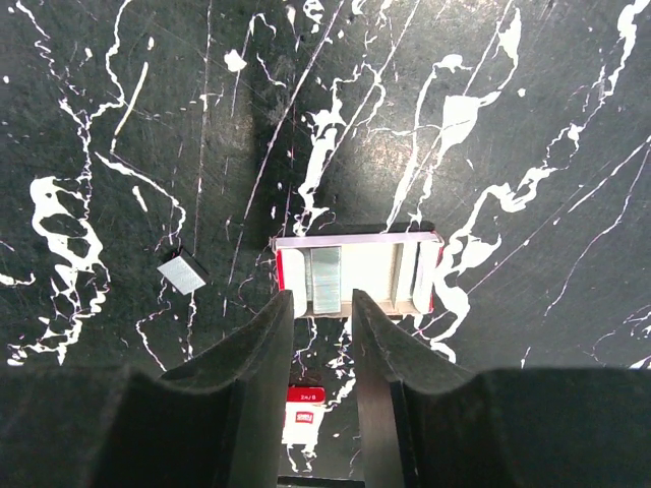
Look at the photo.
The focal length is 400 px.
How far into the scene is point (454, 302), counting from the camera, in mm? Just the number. 192
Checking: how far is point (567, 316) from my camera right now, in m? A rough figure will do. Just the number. 0.20
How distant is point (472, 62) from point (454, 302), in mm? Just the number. 107
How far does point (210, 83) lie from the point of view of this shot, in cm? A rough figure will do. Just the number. 13
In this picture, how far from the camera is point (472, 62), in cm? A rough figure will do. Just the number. 13
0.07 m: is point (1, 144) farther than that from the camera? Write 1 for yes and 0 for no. 1
